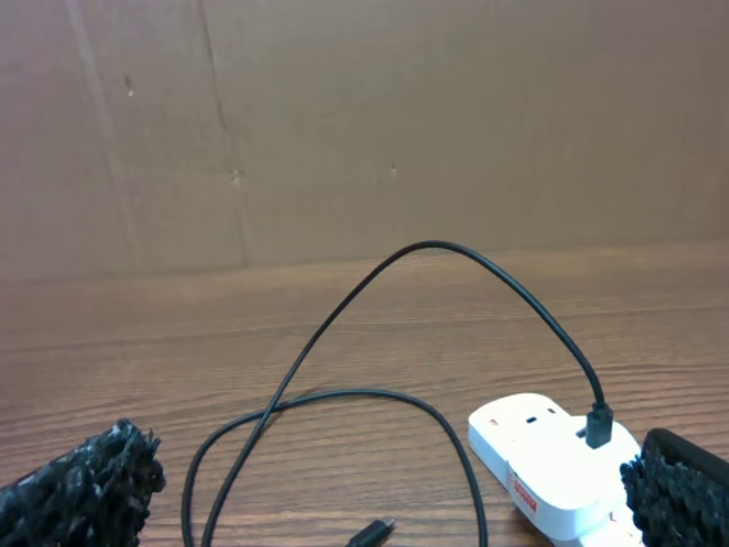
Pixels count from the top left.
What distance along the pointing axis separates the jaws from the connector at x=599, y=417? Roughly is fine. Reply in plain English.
About 128 mm along the axis.

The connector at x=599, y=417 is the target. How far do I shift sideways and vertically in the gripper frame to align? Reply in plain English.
Shift 101 mm to the right and 103 mm down.

